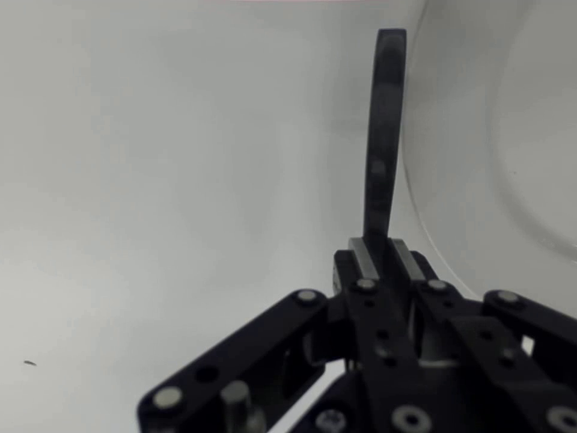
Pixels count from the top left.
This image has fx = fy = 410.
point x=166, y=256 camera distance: 9.0 in.
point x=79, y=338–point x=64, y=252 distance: 2.3 in.
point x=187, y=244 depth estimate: 8.9 in.
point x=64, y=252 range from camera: 9.1 in.
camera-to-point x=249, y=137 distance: 7.9 in.
